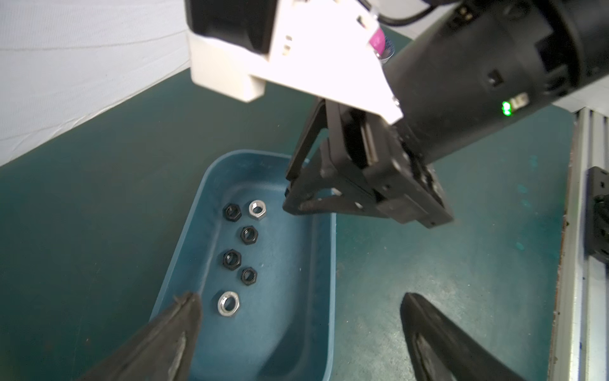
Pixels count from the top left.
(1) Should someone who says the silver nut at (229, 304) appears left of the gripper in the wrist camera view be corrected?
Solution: No
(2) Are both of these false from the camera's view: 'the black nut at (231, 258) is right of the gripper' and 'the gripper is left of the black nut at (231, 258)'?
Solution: Yes
